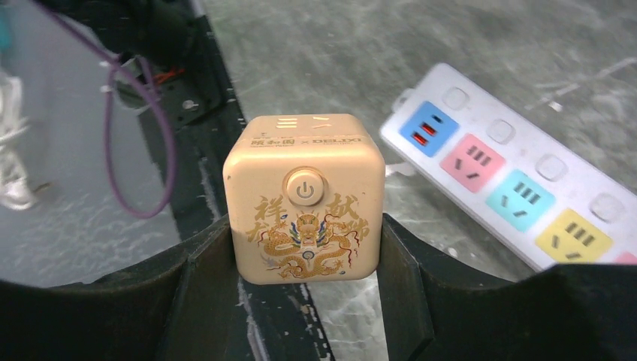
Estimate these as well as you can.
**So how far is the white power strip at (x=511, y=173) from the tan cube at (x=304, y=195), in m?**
0.191 m

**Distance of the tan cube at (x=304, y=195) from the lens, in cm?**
11.1 cm

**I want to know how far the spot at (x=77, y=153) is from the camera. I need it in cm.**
42.0 cm

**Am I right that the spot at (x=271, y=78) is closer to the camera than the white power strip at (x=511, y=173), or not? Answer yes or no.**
no

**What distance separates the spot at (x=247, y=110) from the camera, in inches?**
13.7 in

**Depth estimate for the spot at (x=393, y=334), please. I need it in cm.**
11.0 cm

